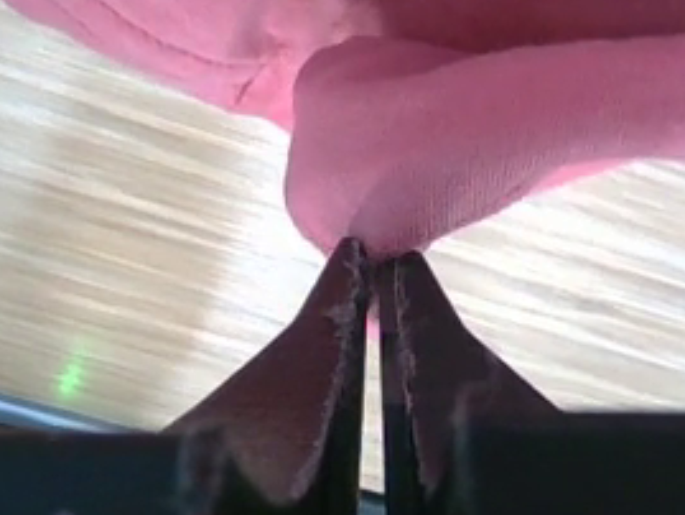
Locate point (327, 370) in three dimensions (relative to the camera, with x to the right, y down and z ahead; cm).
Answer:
(-0.1, 1.0, 9.6)

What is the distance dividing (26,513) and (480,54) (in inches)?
5.86

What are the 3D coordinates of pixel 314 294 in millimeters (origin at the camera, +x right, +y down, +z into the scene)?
(-3, 4, 123)

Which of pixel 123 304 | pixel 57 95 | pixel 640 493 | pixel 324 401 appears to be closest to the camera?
pixel 640 493

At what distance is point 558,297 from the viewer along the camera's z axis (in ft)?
0.768

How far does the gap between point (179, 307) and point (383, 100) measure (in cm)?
11.7

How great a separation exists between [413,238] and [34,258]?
13.0 cm

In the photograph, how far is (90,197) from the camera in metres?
0.229

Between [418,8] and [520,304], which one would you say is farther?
[520,304]

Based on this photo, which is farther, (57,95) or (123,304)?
(123,304)

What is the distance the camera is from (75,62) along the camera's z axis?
198 millimetres

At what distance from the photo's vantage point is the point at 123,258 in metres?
0.245

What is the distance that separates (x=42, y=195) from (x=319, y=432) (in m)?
0.166

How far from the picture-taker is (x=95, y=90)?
0.203 meters

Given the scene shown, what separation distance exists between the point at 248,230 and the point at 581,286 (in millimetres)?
78

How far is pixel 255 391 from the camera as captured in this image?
9.2cm

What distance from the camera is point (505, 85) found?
0.505 ft

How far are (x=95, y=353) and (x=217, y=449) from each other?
253 mm

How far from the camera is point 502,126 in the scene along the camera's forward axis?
15.2 cm

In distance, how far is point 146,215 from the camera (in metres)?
0.232

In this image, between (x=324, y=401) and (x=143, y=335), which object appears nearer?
(x=324, y=401)

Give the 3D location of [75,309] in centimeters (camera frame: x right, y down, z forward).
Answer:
(-6.8, 1.3, 26.5)

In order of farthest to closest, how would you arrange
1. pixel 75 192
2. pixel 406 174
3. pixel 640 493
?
pixel 75 192 > pixel 406 174 > pixel 640 493
